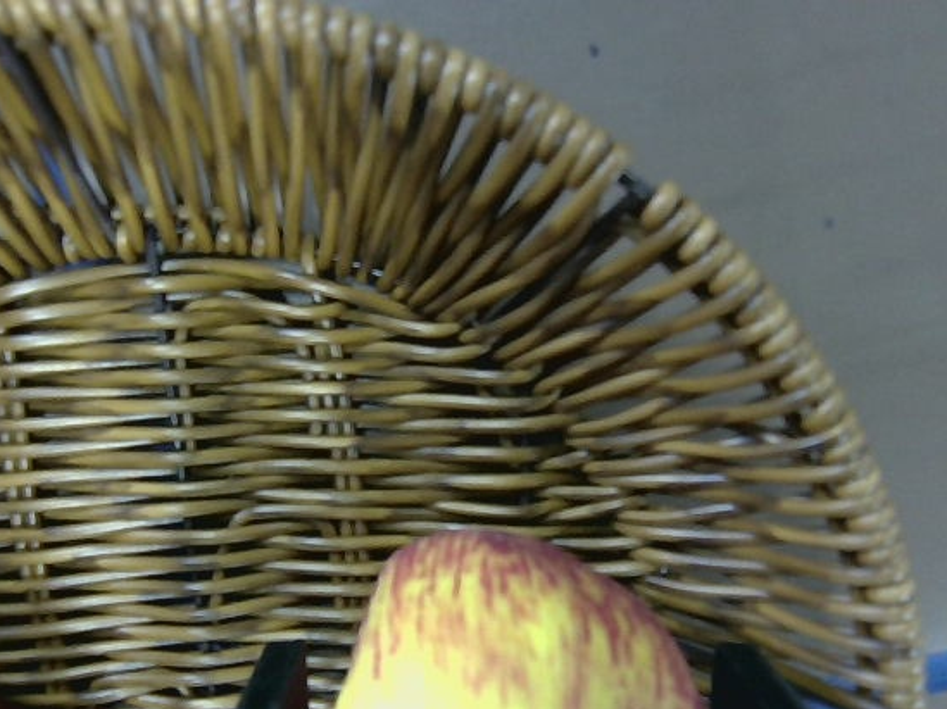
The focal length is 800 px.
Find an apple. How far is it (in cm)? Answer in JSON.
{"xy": [518, 694], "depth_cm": 11.1}
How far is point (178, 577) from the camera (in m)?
0.17
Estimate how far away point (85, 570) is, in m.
0.17
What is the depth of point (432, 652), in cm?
11.7
